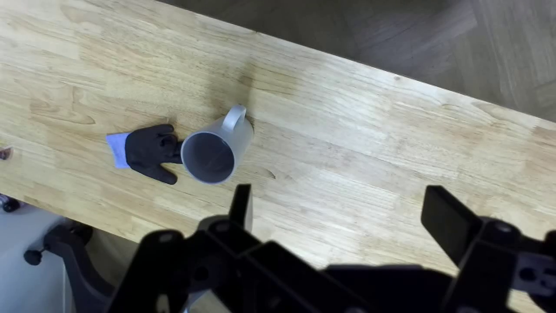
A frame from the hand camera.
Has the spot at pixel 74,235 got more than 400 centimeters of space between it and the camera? No.
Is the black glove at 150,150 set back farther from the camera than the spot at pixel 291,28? No.
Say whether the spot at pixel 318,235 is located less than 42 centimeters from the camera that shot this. No.
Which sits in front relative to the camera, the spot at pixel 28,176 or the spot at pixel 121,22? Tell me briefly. The spot at pixel 121,22 is in front.
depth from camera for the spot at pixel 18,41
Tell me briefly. Estimated at 59.0 centimeters.
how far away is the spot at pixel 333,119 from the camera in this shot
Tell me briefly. It's roughly 53.4 centimeters from the lens.
